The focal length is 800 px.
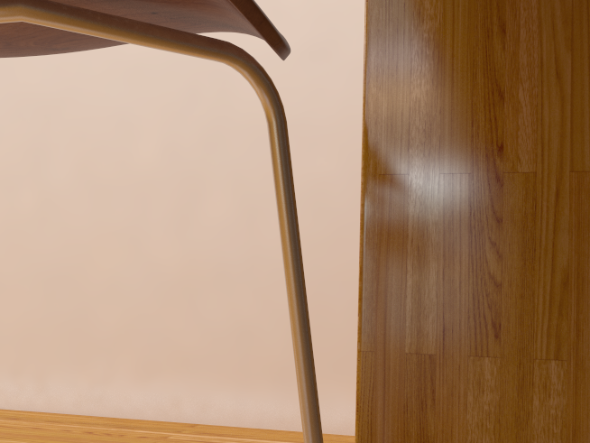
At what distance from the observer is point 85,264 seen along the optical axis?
4.44 ft

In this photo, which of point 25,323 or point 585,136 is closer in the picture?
point 585,136

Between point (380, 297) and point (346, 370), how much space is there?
607mm

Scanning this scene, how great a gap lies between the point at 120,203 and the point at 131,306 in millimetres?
175

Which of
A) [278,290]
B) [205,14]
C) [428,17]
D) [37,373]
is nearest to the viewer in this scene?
[205,14]

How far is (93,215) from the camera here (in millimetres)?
1357

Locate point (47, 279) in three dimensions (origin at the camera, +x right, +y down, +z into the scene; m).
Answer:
(-0.43, 0.10, 1.37)

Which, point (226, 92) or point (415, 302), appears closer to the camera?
point (415, 302)

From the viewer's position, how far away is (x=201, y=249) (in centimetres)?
130

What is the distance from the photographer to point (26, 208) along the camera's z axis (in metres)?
1.39

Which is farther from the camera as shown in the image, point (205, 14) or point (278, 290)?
point (278, 290)

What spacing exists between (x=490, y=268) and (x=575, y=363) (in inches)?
3.7

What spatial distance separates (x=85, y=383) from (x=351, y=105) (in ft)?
2.09

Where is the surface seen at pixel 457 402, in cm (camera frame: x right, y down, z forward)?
(13, 14, 62)

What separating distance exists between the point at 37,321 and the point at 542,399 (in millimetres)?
991

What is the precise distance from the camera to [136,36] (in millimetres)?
410

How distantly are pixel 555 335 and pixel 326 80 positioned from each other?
29.6 inches

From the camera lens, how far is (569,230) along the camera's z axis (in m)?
0.61

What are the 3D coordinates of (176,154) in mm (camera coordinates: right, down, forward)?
(-197, -110, 1329)

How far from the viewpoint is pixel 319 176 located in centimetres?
126

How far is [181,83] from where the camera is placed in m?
1.34

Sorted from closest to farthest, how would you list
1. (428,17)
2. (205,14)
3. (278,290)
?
1. (205,14)
2. (428,17)
3. (278,290)

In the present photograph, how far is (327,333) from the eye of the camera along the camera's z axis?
1238 millimetres
